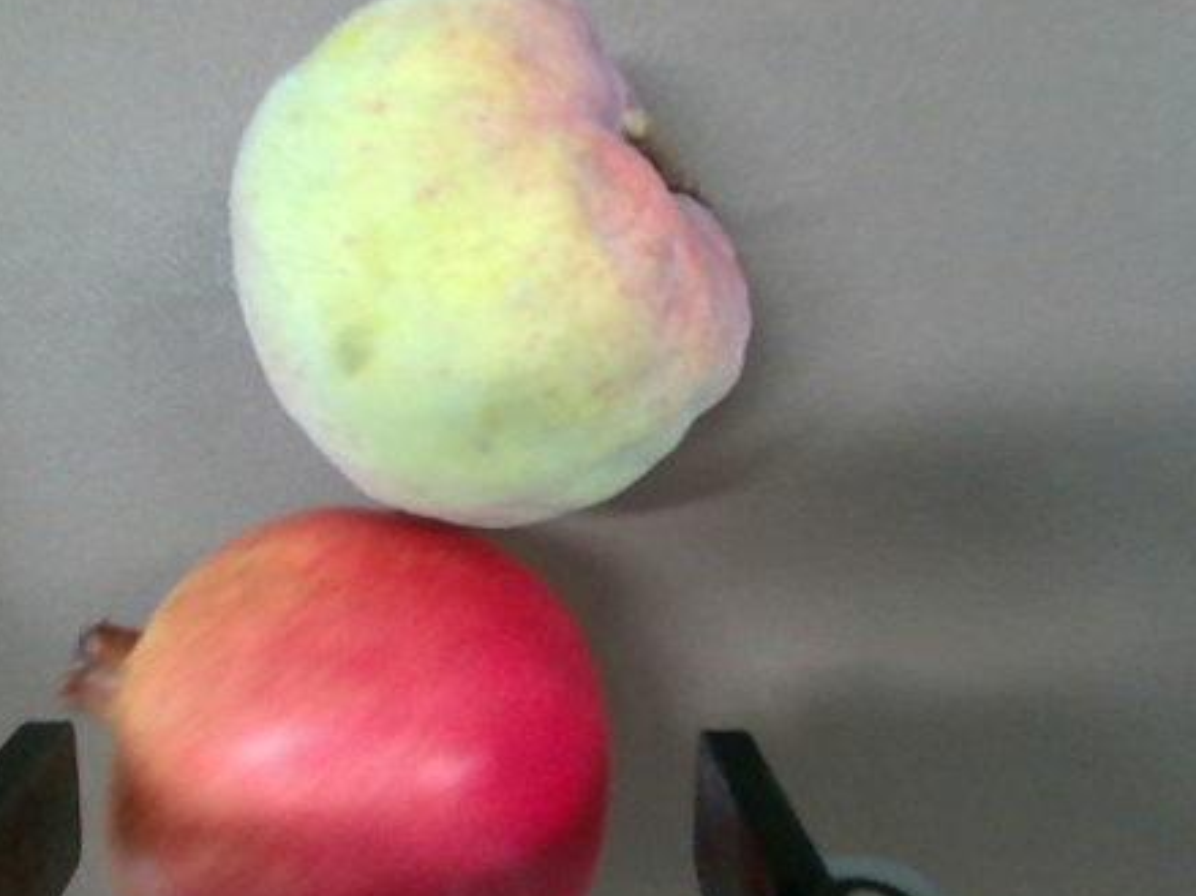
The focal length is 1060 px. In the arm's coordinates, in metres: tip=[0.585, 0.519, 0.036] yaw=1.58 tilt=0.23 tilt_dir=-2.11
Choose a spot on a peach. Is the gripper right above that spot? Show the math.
Peach: at (494, 311)
Spot straight below the gripper: (397, 752)
Offset right in the image ≈ 0.022 m
Offset up in the image ≈ 0.066 m
Image right, in the arm's axes = (cos(yaw), sin(yaw)) = (cos(1.58), sin(1.58)) = (-0.009, 1.000)
Image up, in the arm's axes = (-sin(yaw), cos(yaw)) = (-1.000, -0.009)
Move = offset right × image right + offset up × image up = 0.022 × (-0.009, 1.000) + 0.066 × (-1.000, -0.009) = (-0.066, 0.021) m
Goal = tip + move = (0.585, 0.519) + (-0.066, 0.021) = (0.519, 0.540) m
Length of the move = √((-0.066)² + 0.021²) = 0.069 m
Lined up (within 0.02 m)? 0.069 ≥ 0.02, so no
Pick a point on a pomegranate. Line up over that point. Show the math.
Pomegranate: at (355, 717)
Spot straight below the gripper: (397, 752)
Offset right in the image ≈ 0.002 m
Offset up in the image ≈ 0.014 m
Image right, in the arm's axes = (cos(yaw), sin(yaw)) = (cos(1.58), sin(1.58)) = (-0.009, 1.000)
Image up, in the arm's axes = (-sin(yaw), cos(yaw)) = (-1.000, -0.009)
Move = offset right × image right + offset up × image up = 0.002 × (-0.009, 1.000) + 0.014 × (-1.000, -0.009) = (-0.014, 0.002) m
Goal = tip + move = (0.585, 0.519) + (-0.014, 0.002) = (0.571, 0.521) m
Length of the move = √((-0.014)² + 0.002²) = 0.014 m
Already lined up (within 0.02 m)? 0.014 < 0.02, so yes
